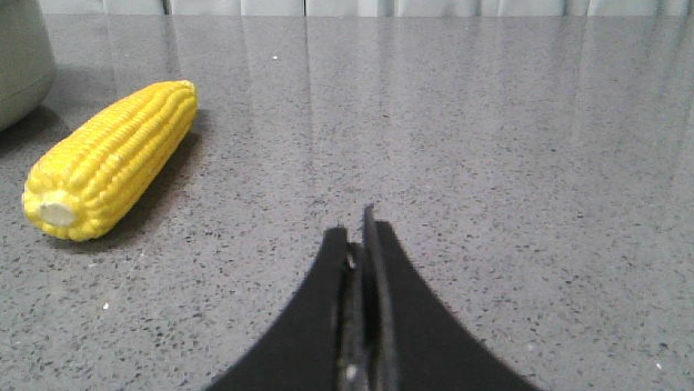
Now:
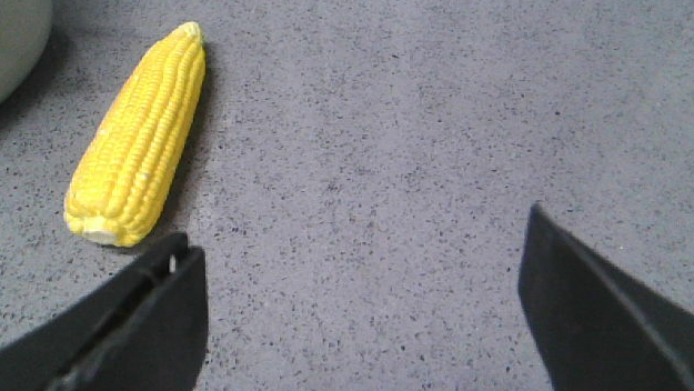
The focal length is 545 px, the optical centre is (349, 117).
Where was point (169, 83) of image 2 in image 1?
[157, 104]
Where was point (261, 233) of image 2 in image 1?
[238, 236]
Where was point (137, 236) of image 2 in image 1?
[98, 220]
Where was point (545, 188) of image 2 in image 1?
[550, 200]
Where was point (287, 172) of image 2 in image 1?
[270, 191]
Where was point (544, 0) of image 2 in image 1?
[527, 84]
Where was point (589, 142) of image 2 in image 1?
[590, 169]
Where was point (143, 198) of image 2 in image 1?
[113, 178]
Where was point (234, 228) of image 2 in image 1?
[208, 232]
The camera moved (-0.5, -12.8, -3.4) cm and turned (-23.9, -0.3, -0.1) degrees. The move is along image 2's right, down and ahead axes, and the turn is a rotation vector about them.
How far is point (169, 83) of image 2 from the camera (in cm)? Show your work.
In image 1: (157, 104)
Lens distortion: small
Corrected for the turn = (157, 104) rotated by (23.9, 0.3, 0.1) degrees = (140, -140)
Shift in y = -140 - 83 = -223 px
Pixels from centre = -140 - 117 = -257 px
Depth = (focal length * move down - pixels from centre * move ahead) / shift = (545 * (-12.8) - (-257) * (-3.4)) / (-223) = (-6976 - 873.8) / (-223) = -7849.8 / (-223) = 35.2 cm
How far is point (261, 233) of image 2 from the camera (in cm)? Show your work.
In image 1: (238, 236)
Lens distortion: small
Corrected for the turn = (238, 236) rotated by (23.9, 0.3, 0.1) degrees = (241, 5)
Shift in y = 5 - 233 = -228 px
Pixels from centre = 5 - 117 = -112 px
Depth = (focal length * move down - pixels from centre * move ahead) / shift = (545 * (-12.8) - (-112) * (-3.4)) / (-228) = (-6976 - 380.8) / (-228) = -7356.8 / (-228) = 32.3 cm
